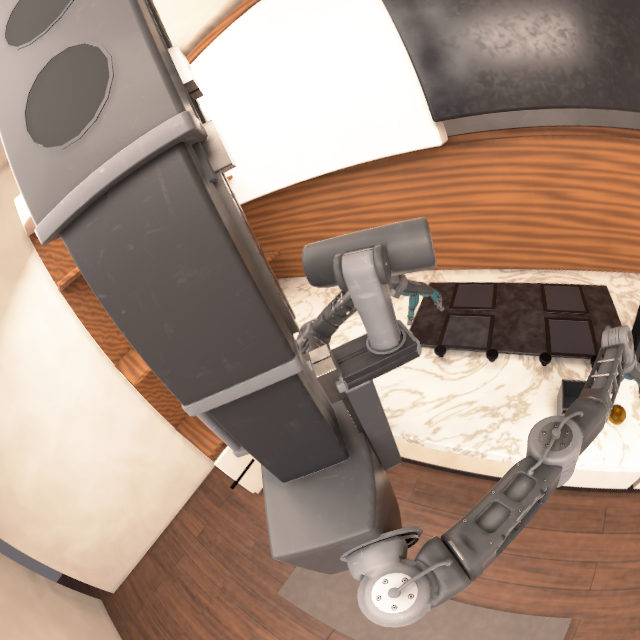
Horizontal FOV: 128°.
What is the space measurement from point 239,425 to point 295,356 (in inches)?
4.46

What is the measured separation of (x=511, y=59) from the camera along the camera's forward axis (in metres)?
0.504

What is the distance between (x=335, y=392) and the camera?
0.336 m

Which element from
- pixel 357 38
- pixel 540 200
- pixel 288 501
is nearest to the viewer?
pixel 288 501

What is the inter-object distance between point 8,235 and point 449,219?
2.457m

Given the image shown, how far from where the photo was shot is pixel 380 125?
98.3cm

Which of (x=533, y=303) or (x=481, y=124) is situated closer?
(x=533, y=303)

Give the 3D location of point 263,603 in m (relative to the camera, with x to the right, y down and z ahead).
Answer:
(-0.330, 1.654, 1.067)

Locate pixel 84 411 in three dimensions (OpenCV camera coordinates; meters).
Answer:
(-1.473, 0.572, 1.307)

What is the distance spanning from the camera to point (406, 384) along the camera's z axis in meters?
1.002

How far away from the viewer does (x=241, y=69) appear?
1032 mm

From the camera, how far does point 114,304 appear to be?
19.2 centimetres

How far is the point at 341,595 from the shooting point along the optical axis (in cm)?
102.0

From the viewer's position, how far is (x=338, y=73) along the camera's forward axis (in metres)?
0.890

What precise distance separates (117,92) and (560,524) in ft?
6.503

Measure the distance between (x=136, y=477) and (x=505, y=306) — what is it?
247.7cm

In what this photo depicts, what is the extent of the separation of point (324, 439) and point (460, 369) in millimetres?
798

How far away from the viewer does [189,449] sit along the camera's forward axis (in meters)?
1.921

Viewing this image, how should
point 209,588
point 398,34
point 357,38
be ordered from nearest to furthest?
point 398,34 → point 357,38 → point 209,588

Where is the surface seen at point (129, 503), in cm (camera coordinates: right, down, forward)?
(-138.9, 133.8, 146.6)

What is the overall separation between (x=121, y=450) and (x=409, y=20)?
2.705 meters

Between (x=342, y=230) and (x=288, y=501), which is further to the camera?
(x=342, y=230)
